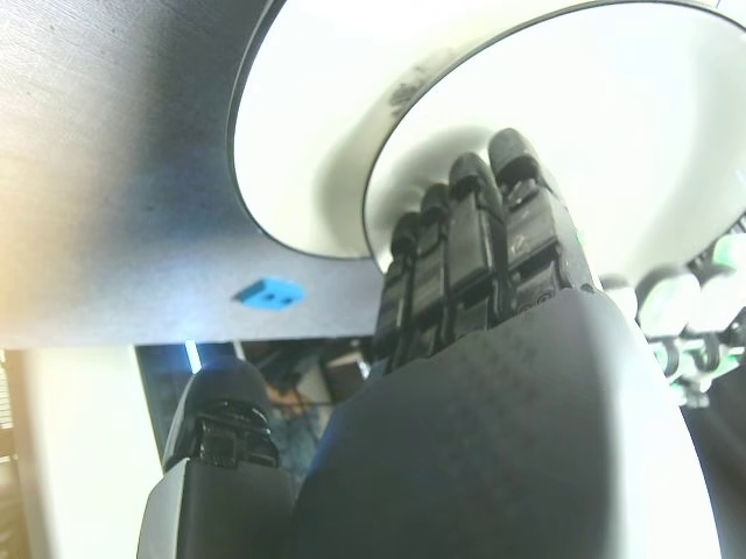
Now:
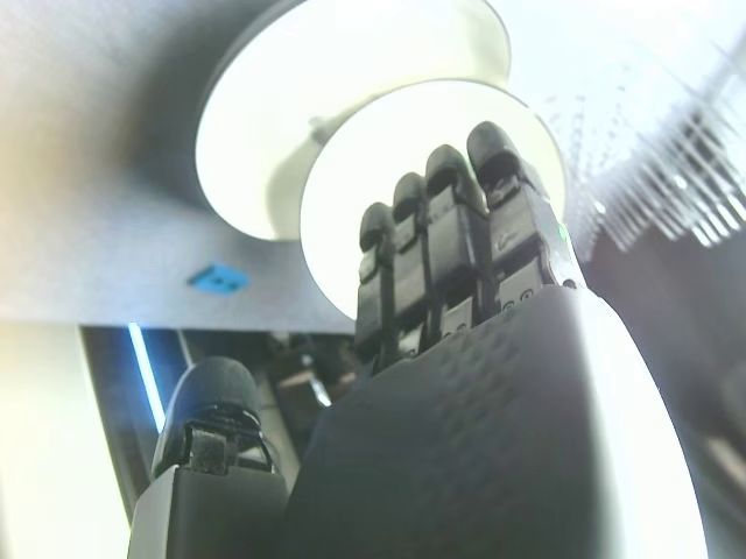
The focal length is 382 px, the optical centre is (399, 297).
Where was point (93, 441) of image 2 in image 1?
[146, 444]
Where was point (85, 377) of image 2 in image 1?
[139, 375]
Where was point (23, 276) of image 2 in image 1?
[37, 307]
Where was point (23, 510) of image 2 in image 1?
[77, 514]
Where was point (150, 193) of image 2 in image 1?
[179, 208]
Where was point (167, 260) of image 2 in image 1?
[208, 279]
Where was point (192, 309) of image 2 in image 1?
[242, 323]
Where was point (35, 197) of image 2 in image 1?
[26, 222]
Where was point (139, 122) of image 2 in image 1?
[150, 116]
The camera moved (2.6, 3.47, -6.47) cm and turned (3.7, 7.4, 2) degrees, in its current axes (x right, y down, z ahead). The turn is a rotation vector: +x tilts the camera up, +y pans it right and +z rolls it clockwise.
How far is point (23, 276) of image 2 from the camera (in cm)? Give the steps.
In image 1: (37, 307)
Lens distortion: small
Without the rotation = (37, 307) rotated by (-3.7, -7.4, -2) degrees = (-72, 351)
Disparity in x = -72 - 23 = -95 px
Pixels from centre = -72 - 399 = -471 px
Depth = (focal length * move right - pixels from centre * move ahead) / disparity = (382 * 2.6 - (-471) * (-6.47)) / (-95) = (993.2 - 3047.37) / (-95) = -2054.17 / (-95) = 21.6 cm
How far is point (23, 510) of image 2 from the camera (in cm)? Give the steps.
In image 1: (77, 514)
Lens distortion: too large to triangulate
Estimated depth ≈ 39.4 cm
